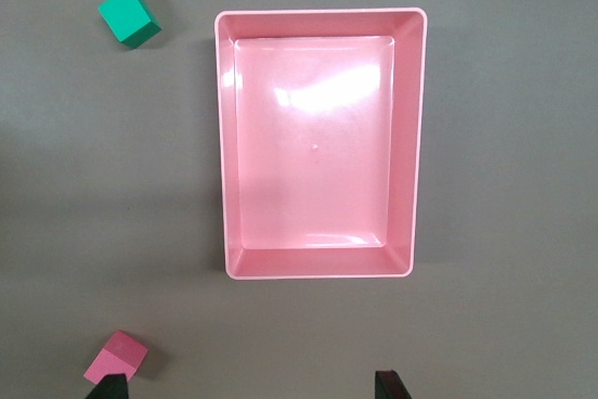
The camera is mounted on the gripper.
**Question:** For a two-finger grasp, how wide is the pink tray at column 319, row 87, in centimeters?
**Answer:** approx. 24.2 centimeters

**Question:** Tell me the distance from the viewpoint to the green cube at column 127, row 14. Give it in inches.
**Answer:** approx. 20.4 inches

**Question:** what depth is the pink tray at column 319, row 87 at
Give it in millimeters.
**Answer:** approx. 581 millimeters

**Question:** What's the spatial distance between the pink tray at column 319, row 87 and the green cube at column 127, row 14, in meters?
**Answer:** approx. 0.262 meters

